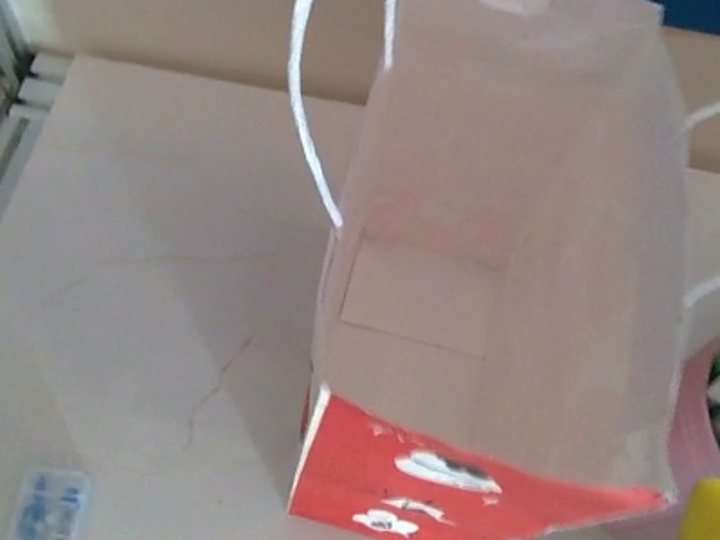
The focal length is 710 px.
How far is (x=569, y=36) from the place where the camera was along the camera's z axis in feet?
1.084

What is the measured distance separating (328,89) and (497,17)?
0.933ft

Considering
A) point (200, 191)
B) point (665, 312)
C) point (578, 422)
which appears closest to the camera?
point (665, 312)

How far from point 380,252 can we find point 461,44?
21.4 centimetres

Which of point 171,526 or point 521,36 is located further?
point 171,526

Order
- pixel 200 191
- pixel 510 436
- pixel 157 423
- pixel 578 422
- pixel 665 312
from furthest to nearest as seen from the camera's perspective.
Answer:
pixel 200 191, pixel 157 423, pixel 510 436, pixel 578 422, pixel 665 312

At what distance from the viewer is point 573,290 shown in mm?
378

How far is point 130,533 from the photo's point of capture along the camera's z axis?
43.3 cm

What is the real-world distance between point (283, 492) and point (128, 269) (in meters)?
0.194

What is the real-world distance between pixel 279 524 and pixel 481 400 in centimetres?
15.8

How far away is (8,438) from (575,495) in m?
0.371

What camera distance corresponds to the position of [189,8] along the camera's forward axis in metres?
0.537

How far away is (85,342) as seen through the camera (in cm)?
48.0

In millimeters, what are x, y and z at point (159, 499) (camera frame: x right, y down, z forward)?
(-127, 145, 443)

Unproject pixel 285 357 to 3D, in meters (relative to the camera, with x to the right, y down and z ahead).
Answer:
(-0.052, 0.061, 0.493)

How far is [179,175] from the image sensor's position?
1.793 feet

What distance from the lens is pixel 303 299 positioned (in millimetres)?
513

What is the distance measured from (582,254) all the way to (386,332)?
0.576 feet

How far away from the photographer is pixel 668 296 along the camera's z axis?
25.6cm

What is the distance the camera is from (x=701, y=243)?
574 millimetres

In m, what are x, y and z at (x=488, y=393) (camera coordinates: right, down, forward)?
(0.086, 0.083, 0.485)

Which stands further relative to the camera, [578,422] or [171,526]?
[171,526]
